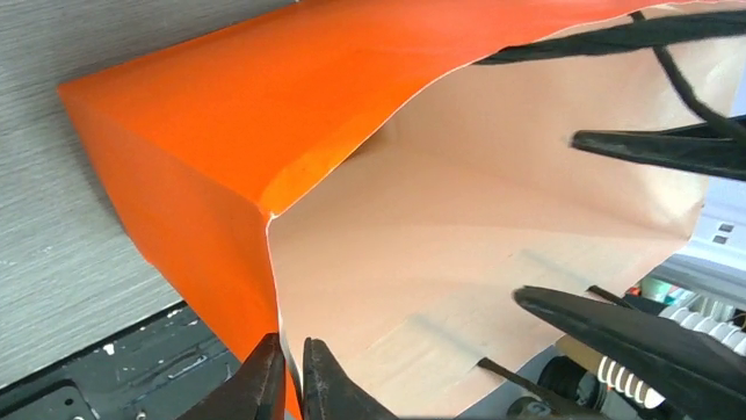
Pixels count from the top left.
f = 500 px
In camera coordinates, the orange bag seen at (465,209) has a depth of 30 cm.
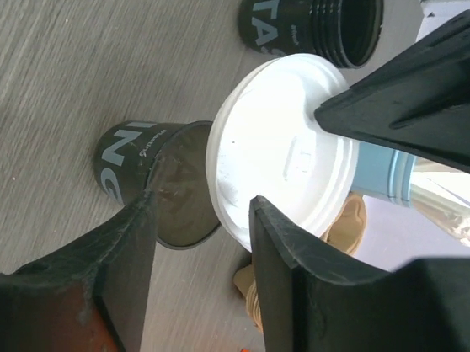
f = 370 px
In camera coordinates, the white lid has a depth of 17 cm.
